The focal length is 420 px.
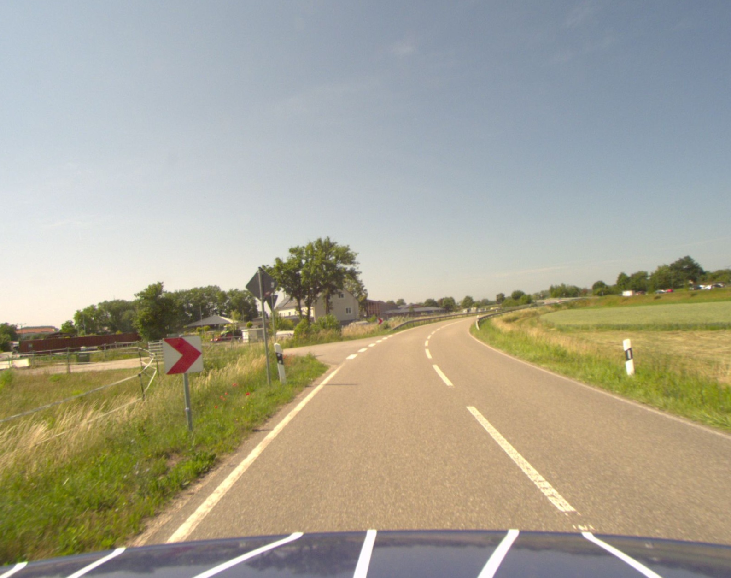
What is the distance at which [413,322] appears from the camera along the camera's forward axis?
5108cm

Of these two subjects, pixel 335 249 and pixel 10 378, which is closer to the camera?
pixel 10 378

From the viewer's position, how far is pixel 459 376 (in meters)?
11.0

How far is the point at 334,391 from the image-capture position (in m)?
9.29

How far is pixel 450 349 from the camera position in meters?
19.2

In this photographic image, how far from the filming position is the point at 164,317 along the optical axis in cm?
5250

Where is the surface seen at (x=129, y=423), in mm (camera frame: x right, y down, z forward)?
(-4576, 2610, 8085)

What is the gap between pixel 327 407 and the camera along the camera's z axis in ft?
25.1

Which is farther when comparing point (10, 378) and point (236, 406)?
point (10, 378)

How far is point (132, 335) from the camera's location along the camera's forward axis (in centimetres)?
5308

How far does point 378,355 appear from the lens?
17.0 metres

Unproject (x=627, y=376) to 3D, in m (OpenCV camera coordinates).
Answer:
(5.69, 1.88, 8.86)

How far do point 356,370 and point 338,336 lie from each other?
686 inches

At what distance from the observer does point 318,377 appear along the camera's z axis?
11.2 meters

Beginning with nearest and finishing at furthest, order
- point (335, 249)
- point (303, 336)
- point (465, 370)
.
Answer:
1. point (465, 370)
2. point (303, 336)
3. point (335, 249)

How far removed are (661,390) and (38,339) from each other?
191ft

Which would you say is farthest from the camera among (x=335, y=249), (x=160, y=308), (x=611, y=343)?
(x=335, y=249)

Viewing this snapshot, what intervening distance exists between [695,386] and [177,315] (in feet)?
178

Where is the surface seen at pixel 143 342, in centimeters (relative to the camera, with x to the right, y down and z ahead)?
(-2365, 567, 4488)

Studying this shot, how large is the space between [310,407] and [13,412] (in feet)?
38.8

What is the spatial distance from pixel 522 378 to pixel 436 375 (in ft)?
7.17

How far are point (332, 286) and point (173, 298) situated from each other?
86.9 feet

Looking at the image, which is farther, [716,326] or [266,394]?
[716,326]
